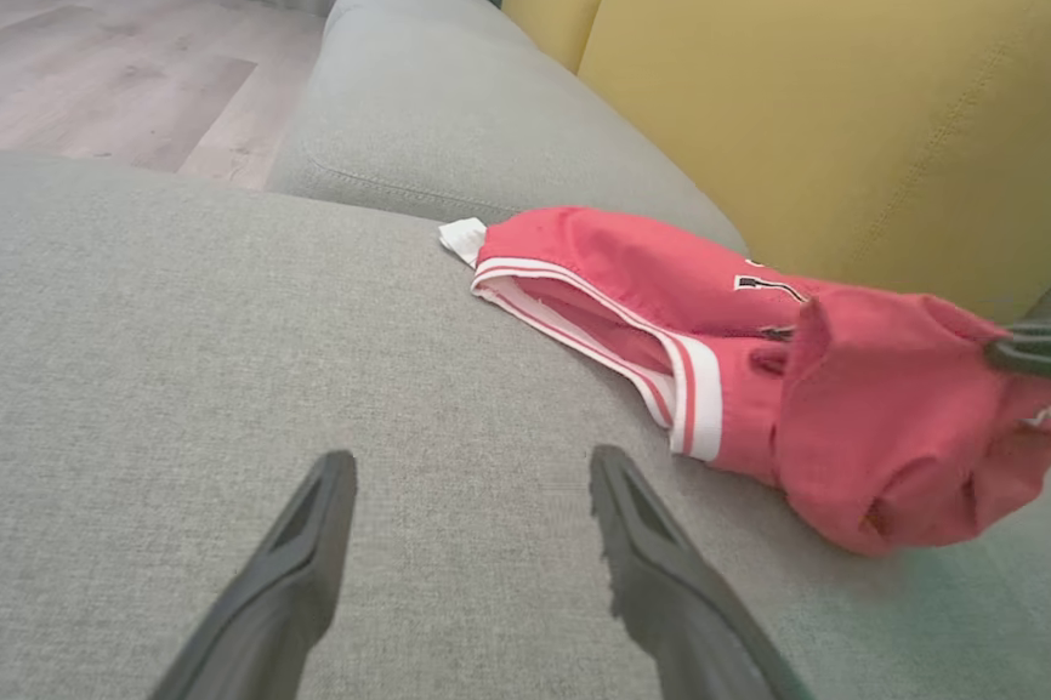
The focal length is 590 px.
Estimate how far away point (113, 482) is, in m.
0.189
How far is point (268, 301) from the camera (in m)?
0.280
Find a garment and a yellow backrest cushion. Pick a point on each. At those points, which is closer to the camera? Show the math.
Garment: at (817, 385), depth ~ 20.4 cm
Yellow backrest cushion: at (909, 102), depth ~ 57.8 cm
Compare the depths: 20.4 < 57.8
Closer to the camera: garment
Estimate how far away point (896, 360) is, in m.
0.191
